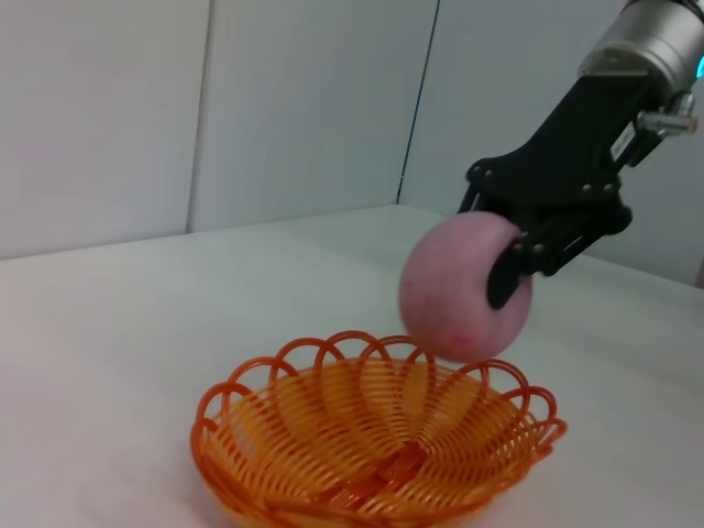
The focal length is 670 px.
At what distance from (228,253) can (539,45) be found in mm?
496

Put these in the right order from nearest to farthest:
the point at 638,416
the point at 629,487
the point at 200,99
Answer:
the point at 629,487 < the point at 638,416 < the point at 200,99

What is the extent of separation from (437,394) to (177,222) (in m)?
0.339

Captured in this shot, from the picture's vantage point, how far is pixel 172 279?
1.671 ft

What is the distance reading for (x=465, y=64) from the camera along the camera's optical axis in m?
0.887

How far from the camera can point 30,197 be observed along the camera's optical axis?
1.554 ft

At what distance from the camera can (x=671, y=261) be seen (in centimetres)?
80.9

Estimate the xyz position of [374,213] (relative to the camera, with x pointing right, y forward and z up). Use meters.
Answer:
(0.039, 0.874, 0.070)

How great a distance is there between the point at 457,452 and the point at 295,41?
1.514 feet

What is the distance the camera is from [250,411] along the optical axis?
0.316 meters

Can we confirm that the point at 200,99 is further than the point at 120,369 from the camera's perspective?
Yes

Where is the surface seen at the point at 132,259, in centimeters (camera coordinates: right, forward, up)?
(-16.9, 53.5, 0.6)

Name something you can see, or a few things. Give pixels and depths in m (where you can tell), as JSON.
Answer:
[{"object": "peach", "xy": [446, 288]}, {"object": "basket", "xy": [374, 441], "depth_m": 0.326}]

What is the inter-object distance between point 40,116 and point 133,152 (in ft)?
0.279

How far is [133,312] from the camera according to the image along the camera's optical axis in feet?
1.451

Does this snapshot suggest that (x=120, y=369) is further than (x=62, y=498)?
Yes

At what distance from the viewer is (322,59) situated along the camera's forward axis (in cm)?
69.7

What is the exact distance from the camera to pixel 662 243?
0.810 meters
